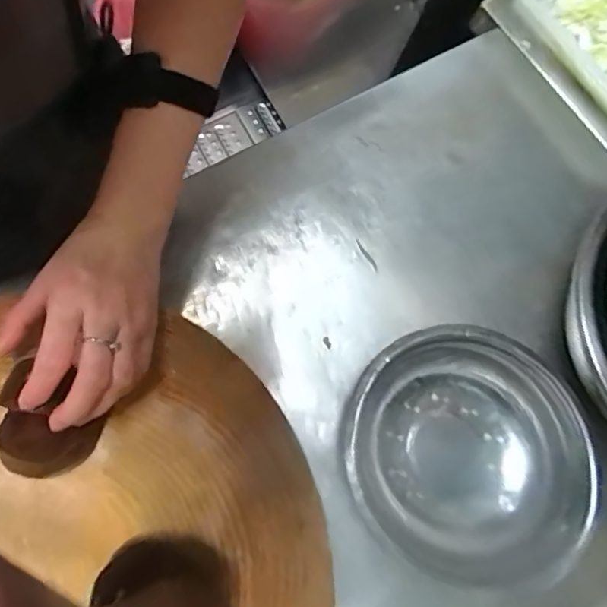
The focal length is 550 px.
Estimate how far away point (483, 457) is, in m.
0.403
